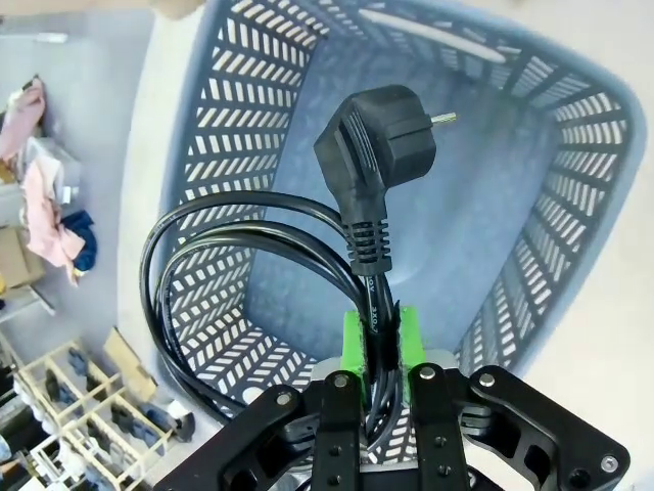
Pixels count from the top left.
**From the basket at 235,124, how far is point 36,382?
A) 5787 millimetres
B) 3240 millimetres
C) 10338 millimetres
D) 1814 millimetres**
B) 3240 millimetres

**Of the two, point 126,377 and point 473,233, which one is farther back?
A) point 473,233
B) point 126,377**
B) point 126,377

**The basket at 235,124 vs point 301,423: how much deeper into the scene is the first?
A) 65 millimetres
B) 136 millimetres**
B) 136 millimetres

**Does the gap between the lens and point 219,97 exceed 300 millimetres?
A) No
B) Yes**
A) No

